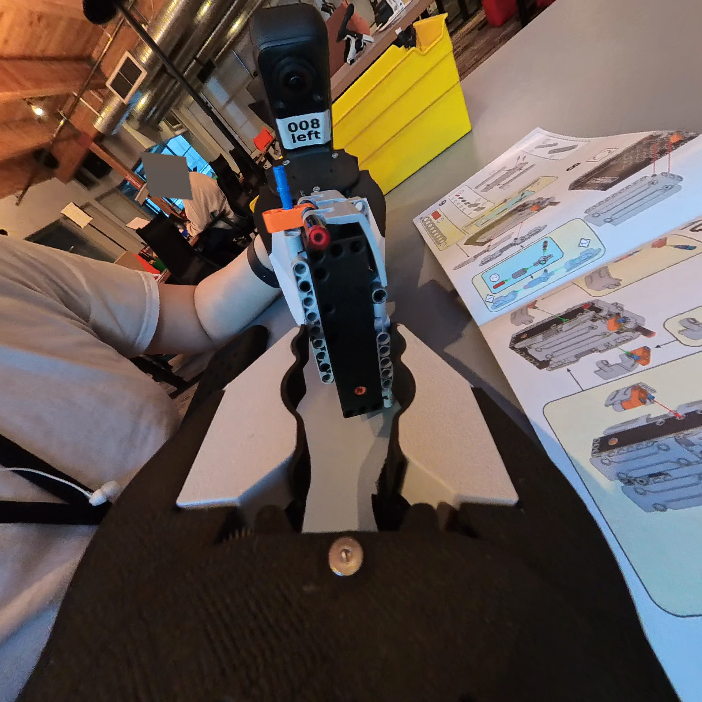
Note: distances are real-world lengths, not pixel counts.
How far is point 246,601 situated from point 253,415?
0.045m

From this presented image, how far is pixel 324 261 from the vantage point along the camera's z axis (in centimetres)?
11.2

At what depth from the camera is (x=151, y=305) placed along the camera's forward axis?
14.63 inches

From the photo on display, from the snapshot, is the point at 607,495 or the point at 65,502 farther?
the point at 65,502

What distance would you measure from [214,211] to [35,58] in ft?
13.427

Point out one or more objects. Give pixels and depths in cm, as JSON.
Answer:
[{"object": "yellow bin", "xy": [402, 102], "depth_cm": 31.6}, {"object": "grey table", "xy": [570, 76], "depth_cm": 27.7}]

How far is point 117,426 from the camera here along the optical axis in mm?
282

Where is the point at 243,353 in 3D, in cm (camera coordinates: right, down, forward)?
(-11.9, 0.3, 32.5)

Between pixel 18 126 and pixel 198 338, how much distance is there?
705.2cm

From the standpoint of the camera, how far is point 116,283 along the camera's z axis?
1.132ft

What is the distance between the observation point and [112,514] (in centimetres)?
6.0

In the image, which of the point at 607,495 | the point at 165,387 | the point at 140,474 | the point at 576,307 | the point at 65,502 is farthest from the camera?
the point at 165,387

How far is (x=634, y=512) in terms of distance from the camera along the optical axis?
93 millimetres

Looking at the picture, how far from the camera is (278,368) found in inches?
4.04

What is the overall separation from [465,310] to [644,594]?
142 mm

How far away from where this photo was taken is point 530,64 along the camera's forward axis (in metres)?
0.346

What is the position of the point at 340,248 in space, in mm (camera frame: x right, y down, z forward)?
(-4, -39, 112)
